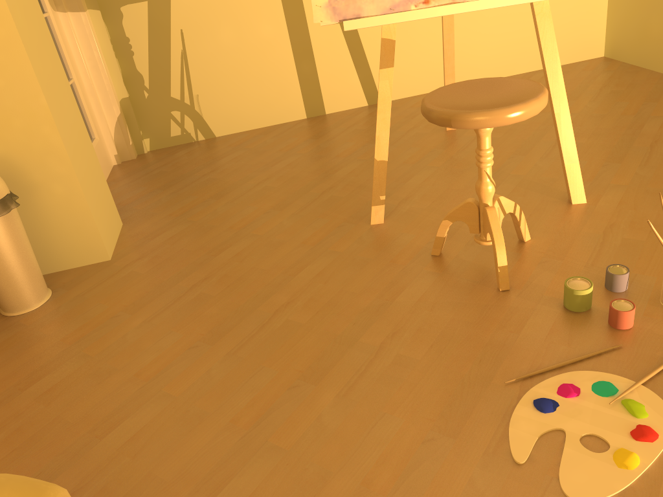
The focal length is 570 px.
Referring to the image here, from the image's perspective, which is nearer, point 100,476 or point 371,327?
point 100,476

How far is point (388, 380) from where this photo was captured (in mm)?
1469

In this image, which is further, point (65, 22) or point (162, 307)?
point (65, 22)

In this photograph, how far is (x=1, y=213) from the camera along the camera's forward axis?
6.21 feet

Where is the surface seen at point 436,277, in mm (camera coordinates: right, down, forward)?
(335, 92, 1839)

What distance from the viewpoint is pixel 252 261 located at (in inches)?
83.4

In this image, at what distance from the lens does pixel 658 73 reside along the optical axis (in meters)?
3.28

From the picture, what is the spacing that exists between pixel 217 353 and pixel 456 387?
0.69m

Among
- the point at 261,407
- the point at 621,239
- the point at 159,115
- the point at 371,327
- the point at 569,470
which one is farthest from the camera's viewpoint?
the point at 159,115

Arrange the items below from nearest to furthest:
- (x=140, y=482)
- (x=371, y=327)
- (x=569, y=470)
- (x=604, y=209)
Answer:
(x=569, y=470) → (x=140, y=482) → (x=371, y=327) → (x=604, y=209)

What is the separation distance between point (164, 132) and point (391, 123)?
1.38m

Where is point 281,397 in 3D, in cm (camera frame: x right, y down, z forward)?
(-13, 38, 147)

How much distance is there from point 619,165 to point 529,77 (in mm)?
1473

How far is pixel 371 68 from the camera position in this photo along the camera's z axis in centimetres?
354

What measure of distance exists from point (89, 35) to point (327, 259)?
6.72ft

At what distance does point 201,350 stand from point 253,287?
0.33 meters

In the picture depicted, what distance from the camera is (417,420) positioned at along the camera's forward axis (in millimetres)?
1337

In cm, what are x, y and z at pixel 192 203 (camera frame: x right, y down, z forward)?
(-65, -21, 270)

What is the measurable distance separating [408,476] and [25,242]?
61.2 inches

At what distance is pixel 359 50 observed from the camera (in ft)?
11.4

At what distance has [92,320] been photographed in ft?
6.37

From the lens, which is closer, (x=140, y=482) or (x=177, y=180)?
(x=140, y=482)

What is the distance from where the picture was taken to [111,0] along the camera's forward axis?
10.3 ft
